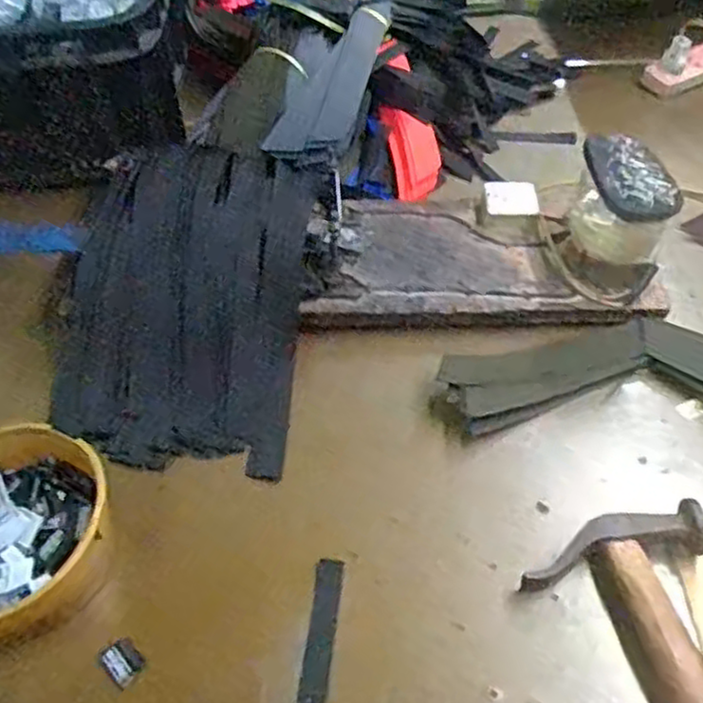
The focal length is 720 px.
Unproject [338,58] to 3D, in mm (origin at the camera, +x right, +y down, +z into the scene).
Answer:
(-14, -307, 717)

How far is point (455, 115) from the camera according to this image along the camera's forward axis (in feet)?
2.497

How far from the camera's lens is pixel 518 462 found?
1.733 feet

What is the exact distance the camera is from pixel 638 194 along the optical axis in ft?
1.736

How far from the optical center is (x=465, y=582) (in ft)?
1.589

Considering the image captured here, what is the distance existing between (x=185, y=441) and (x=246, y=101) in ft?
1.171

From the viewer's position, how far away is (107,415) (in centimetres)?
53.2

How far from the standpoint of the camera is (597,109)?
82.6 cm

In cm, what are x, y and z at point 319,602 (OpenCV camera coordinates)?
(-2.1, 15.4, 47.5)

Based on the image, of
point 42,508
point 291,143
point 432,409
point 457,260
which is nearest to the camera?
point 42,508

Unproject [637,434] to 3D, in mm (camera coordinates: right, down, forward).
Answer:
(207, 57, 541)

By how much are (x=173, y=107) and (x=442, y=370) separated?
406 millimetres

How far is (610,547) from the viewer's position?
46.9 centimetres

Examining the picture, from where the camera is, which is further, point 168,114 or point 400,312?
point 168,114

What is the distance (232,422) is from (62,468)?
4.80 inches

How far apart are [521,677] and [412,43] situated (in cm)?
61.3

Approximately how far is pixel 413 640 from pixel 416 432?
0.140 meters

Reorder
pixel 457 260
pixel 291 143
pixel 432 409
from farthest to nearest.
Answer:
pixel 291 143
pixel 457 260
pixel 432 409

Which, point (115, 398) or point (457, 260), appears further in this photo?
point (457, 260)

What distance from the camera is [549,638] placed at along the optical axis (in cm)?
45.9

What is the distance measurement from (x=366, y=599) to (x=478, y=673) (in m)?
0.077

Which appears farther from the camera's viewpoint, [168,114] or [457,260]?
[168,114]

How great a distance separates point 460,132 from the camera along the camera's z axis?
0.757m
